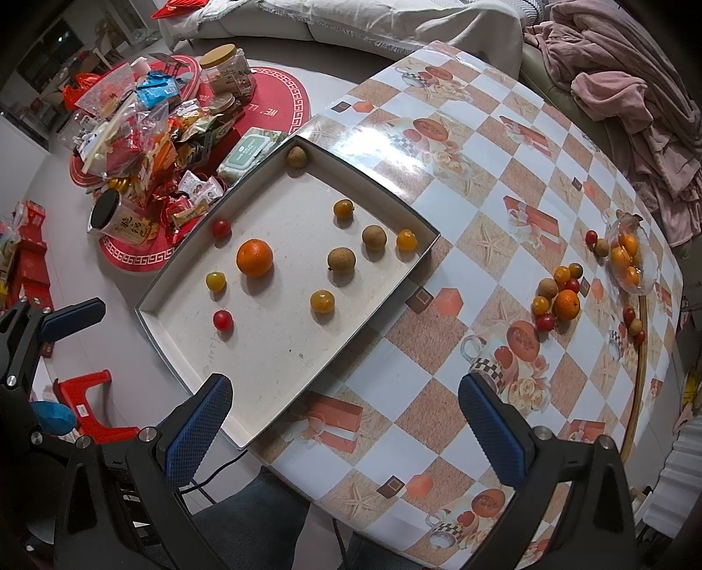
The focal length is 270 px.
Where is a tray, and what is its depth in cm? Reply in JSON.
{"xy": [276, 349], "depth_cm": 26.4}
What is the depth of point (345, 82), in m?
1.00
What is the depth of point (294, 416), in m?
0.26
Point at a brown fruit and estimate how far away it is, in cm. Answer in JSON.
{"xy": [340, 260], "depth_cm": 25.5}
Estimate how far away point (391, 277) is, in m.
0.27
